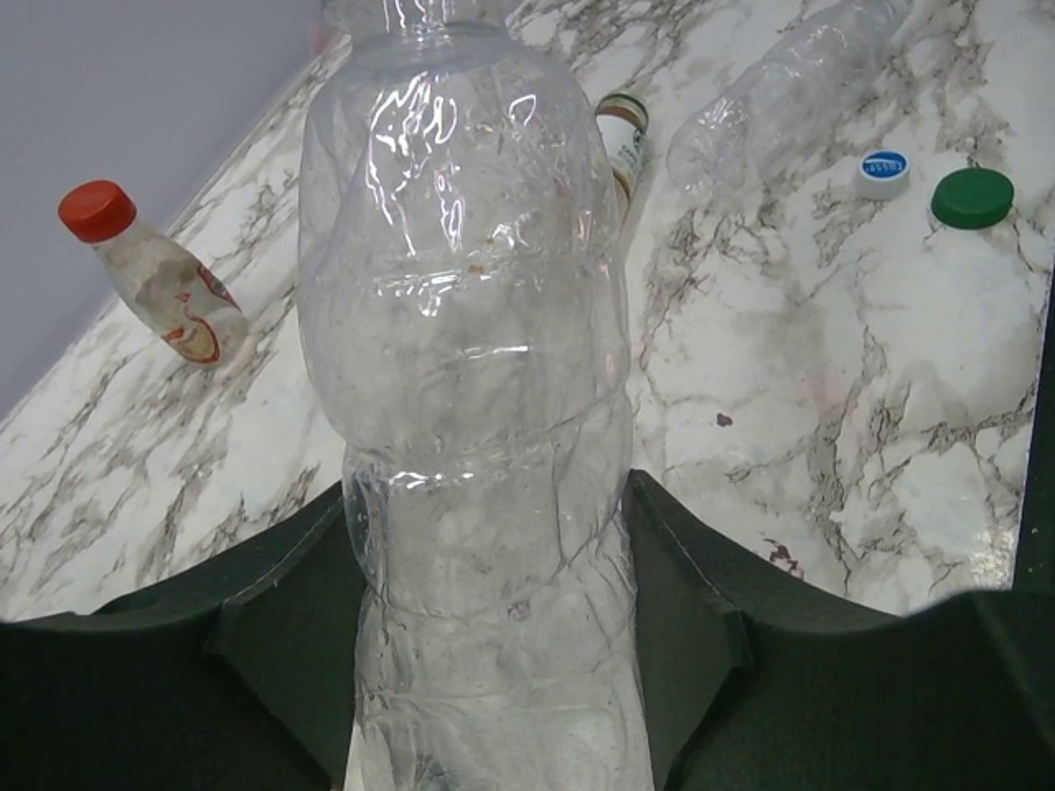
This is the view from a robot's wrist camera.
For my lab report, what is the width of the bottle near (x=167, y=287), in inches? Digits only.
2
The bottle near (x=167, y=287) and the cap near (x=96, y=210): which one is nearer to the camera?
cap
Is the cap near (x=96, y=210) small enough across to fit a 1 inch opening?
No.
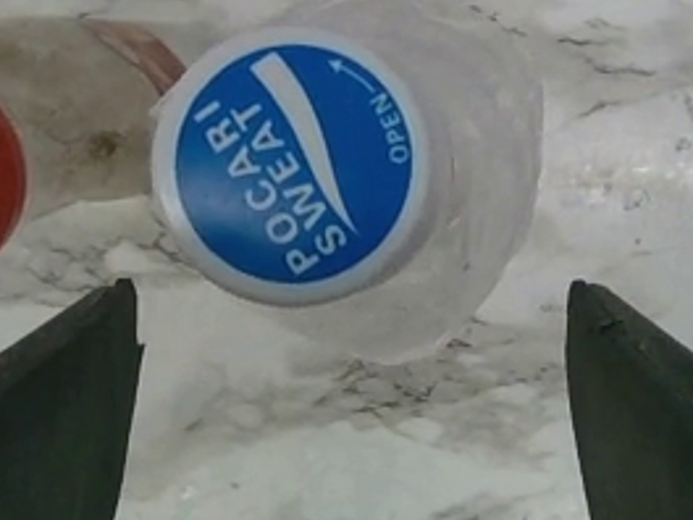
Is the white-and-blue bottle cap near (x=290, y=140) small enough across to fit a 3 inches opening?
Yes.
